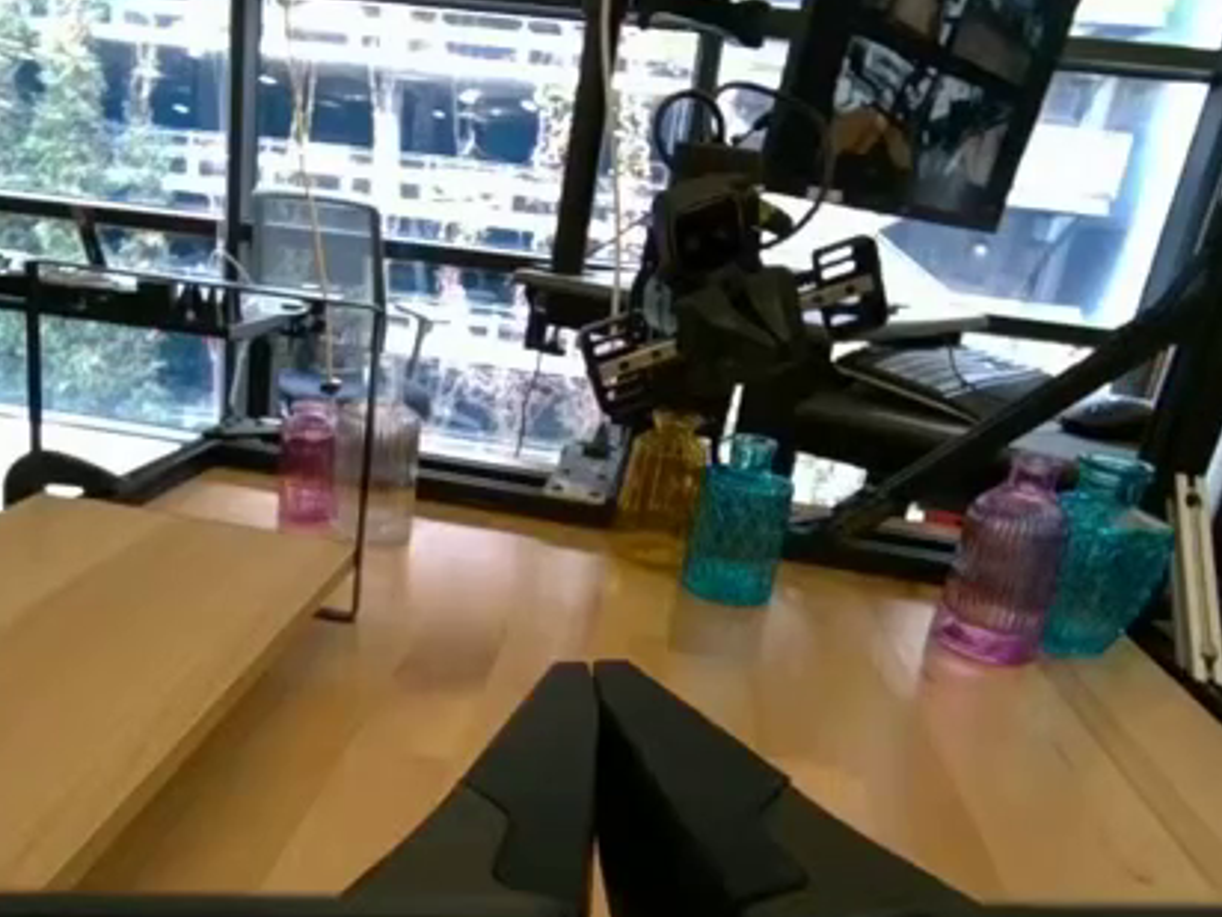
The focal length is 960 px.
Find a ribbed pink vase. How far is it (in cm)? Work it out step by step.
Position in the image: (992, 621)
Endpoints: (961, 545), (1058, 571)
Size in pixels = sqrt((1058 - 961)^2 + (571 - 545)^2) = 100 px
Actual size ≈ 5.8 cm
Distance from the camera = focal length * actual size / size in pixels = 960 * 5.8 / 100 = 55.7 cm
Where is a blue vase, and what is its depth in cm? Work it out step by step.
Position in the image: (1116, 562)
Endpoints: (1100, 654), (1126, 457)
Size in pixels = sqrt((1126 - 1100)^2 + (654 - 457)^2) = 199 px
Actual size ≈ 12.9 cm
Distance from the camera = focal length * actual size / size in pixels = 960 * 12.9 / 199 = 62.2 cm
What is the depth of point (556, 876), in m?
0.061
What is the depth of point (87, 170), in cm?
310.2
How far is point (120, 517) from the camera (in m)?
0.542
